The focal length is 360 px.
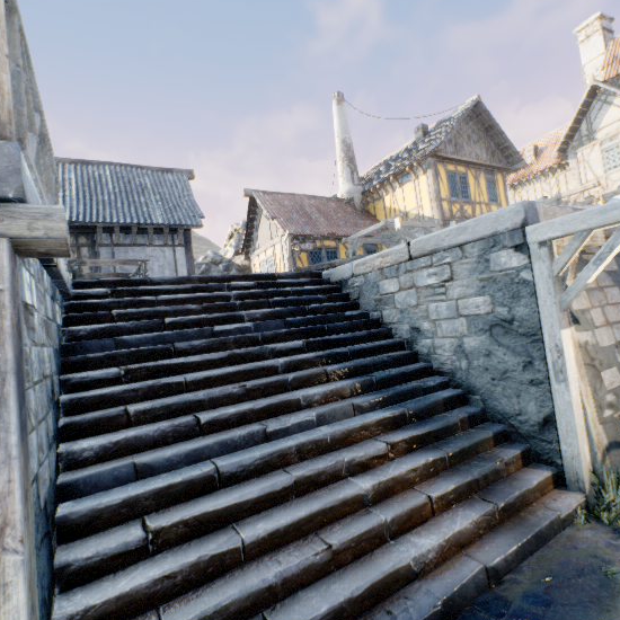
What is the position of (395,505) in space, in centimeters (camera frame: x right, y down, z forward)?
(75, 173, 320)

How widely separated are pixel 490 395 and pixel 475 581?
7.36ft

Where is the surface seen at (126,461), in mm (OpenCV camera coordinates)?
(-1550, 1280, 3050)

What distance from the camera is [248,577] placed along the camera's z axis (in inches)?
98.3

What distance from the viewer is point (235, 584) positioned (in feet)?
8.02

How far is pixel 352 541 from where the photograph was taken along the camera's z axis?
284 centimetres

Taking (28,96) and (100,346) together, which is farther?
(100,346)

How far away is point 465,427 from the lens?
14.3 ft

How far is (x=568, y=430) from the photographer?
148 inches

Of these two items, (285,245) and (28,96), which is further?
(285,245)

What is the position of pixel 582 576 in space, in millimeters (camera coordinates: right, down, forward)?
(2137, 2091, 2847)

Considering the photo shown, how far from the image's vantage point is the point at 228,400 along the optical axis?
13.0 ft

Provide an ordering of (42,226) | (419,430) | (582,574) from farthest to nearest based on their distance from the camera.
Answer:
(419,430) → (582,574) → (42,226)

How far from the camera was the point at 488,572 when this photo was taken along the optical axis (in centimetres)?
286

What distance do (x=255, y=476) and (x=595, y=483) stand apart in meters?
3.37

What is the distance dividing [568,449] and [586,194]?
22.7 metres

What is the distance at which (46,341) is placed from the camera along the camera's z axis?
295cm

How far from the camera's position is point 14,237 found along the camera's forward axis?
1.78m

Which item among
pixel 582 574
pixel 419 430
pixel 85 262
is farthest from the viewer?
pixel 85 262

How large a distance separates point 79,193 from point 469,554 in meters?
14.1

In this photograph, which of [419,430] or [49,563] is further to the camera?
[419,430]

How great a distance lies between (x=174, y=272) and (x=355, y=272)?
346 inches

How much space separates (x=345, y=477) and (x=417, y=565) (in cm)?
89
